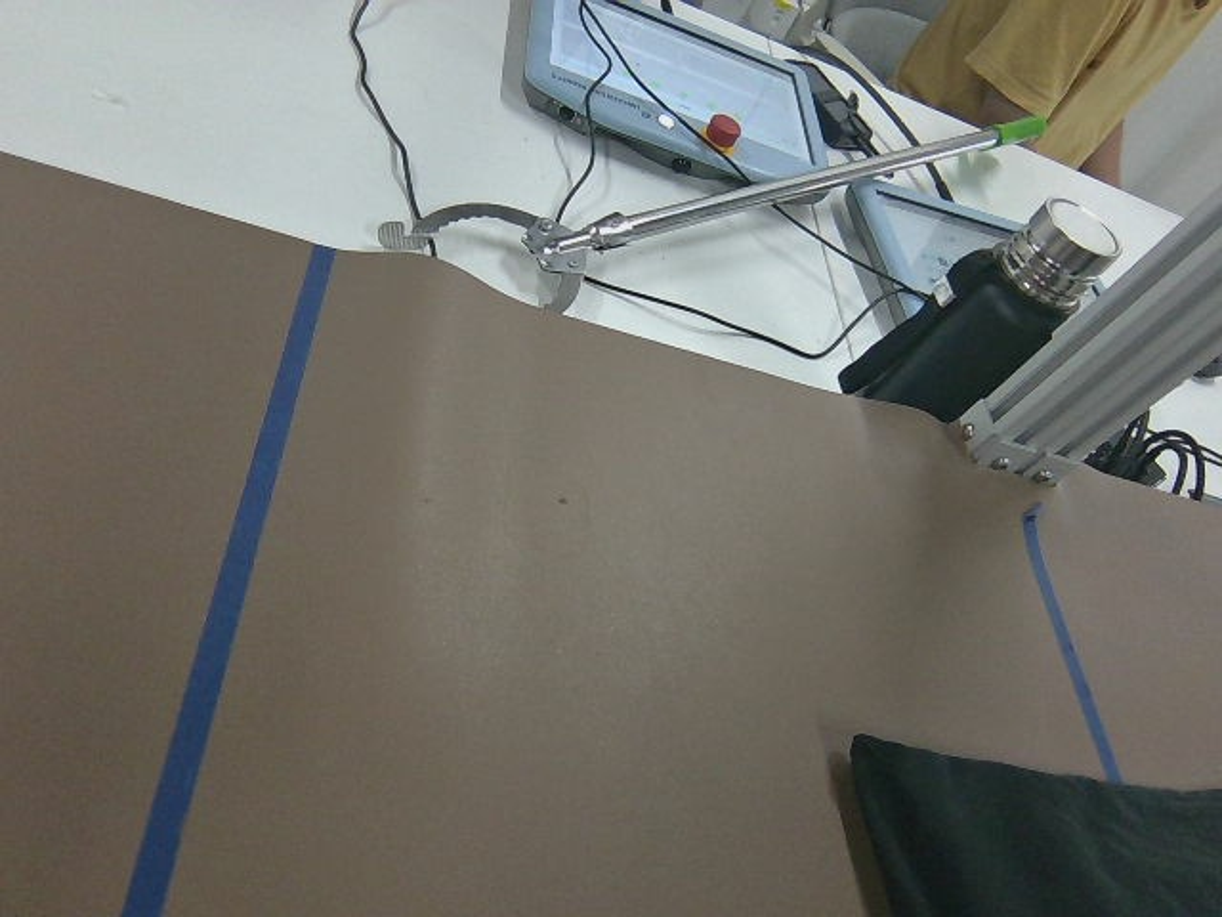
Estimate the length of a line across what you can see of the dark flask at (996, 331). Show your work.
True size ≈ 6.4 cm
Edges: (946, 278), (1025, 361)
Size in pixels = √((1025 − 946)² + (361 − 278)²) = 115 px
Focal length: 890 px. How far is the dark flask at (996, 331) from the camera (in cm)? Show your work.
Distance = focal length × true size / size in pixels = 890 × 6.4 / 115 = 49.5 cm
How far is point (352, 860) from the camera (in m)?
0.272
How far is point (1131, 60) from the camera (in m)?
1.276
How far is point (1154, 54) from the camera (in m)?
1.289
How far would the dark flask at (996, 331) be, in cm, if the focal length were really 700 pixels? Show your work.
Distance = focal length × true size / size in pixels = 700 × 6.4 / 115 = 39.0 cm
